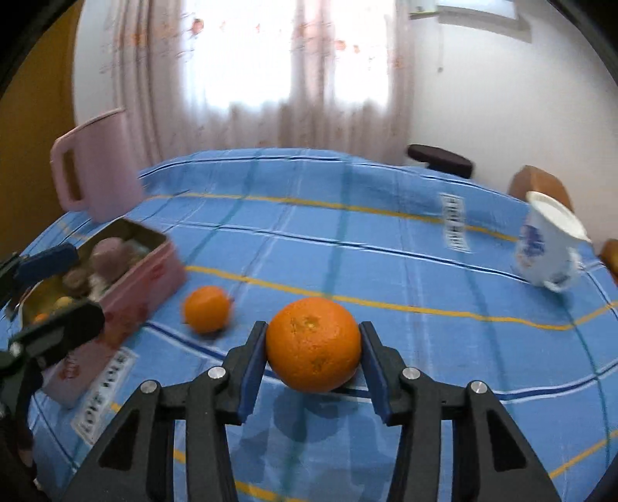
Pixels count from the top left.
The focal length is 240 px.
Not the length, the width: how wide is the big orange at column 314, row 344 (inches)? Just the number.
1.7
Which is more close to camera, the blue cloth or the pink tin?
pink tin
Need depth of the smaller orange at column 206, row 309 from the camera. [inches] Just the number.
6.2
